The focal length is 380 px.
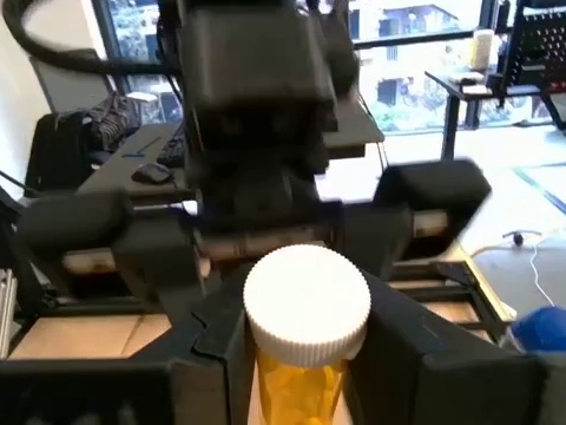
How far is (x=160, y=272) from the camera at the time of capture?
0.450 ft

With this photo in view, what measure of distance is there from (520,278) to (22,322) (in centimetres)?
201.1

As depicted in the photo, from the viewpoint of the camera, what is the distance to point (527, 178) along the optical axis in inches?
106.19

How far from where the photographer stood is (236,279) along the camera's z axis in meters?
0.093

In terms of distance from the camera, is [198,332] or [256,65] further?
[256,65]

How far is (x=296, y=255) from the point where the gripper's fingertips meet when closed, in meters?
0.023

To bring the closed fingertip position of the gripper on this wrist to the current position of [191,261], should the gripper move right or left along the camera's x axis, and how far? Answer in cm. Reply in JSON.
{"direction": "left", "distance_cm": 3.9}

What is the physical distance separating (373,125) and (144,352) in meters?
0.967

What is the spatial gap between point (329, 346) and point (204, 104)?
0.090m

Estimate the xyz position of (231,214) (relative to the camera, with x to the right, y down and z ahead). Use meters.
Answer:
(-0.020, 0.001, 0.150)

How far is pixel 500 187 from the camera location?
2.637 metres

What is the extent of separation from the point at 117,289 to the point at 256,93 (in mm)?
94

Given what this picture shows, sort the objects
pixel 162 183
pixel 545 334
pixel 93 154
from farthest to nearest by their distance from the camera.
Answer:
1. pixel 93 154
2. pixel 162 183
3. pixel 545 334

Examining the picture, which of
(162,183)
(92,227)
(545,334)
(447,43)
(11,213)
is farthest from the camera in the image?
(447,43)

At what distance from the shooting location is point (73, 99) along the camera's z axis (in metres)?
2.636

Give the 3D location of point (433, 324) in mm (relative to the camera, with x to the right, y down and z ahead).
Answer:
(27, 20, 70)

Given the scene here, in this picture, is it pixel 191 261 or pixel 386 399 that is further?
pixel 191 261

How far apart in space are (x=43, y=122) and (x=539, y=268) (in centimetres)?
275.6

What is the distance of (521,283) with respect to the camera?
183.4cm

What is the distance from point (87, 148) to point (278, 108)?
241.1cm

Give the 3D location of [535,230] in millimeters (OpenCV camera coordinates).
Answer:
(1407, 102, 2179)

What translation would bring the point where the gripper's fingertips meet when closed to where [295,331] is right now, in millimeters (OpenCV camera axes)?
(-3, 5, -35)

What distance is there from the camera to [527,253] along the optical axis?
202.6 centimetres

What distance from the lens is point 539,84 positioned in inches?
73.62

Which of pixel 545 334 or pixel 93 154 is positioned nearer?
pixel 545 334

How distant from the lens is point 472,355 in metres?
0.059

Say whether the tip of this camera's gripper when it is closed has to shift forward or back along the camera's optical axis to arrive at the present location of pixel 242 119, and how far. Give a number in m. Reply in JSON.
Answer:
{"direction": "forward", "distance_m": 0.028}
